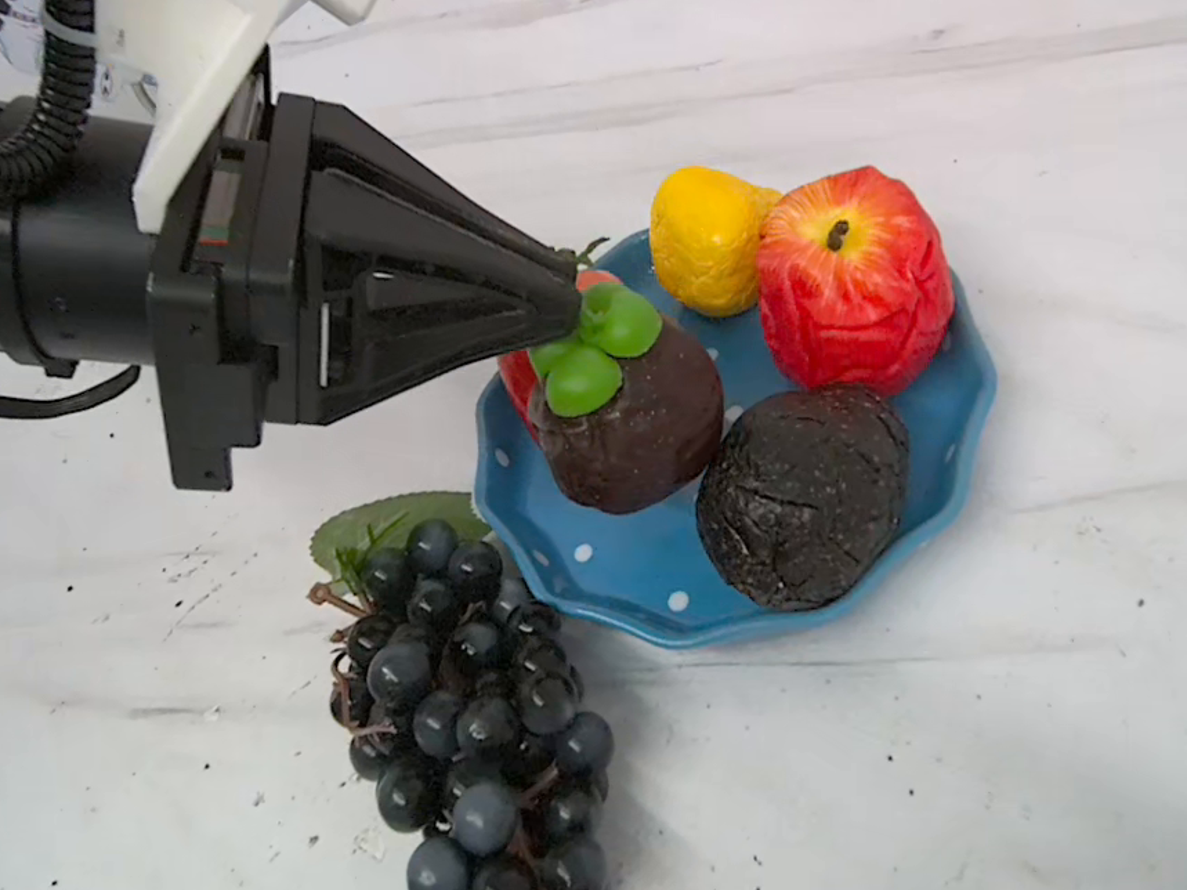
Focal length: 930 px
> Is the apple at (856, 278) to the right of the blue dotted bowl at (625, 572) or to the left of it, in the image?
Right
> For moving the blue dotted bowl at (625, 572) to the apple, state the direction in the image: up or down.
Up
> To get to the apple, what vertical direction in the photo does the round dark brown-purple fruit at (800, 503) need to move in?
Up
